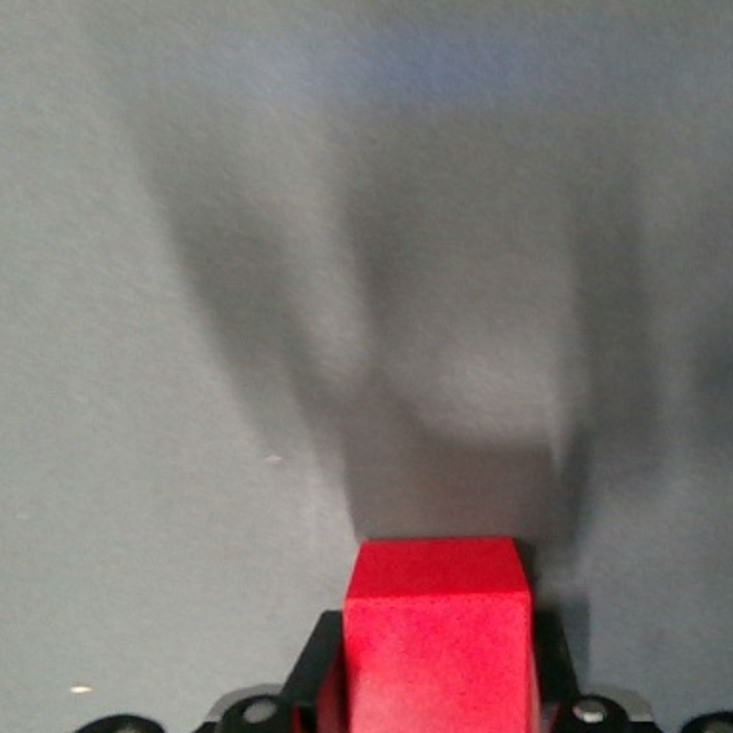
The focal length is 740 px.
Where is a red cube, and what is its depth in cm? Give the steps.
Location: (437, 609)
Edge pixels: (347, 658), (531, 648)
Span in pixels = sqrt((531 - 347)^2 + (658 - 648)^2) = 184 px
Real span: about 3.4 cm
Distance from the camera = focal length * real span / span in pixels = 740 * 3.4 / 184 = 13.7 cm
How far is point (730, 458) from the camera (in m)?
0.158
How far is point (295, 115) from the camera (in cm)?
13.0
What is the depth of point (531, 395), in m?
0.152
